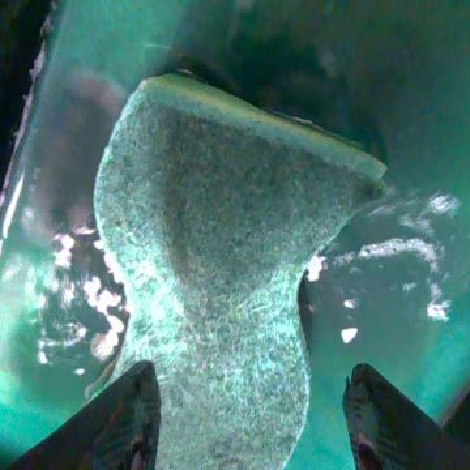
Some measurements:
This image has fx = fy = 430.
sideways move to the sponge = 0.4 centimetres to the left.
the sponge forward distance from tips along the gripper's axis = 3.8 centimetres.
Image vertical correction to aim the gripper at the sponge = Up.
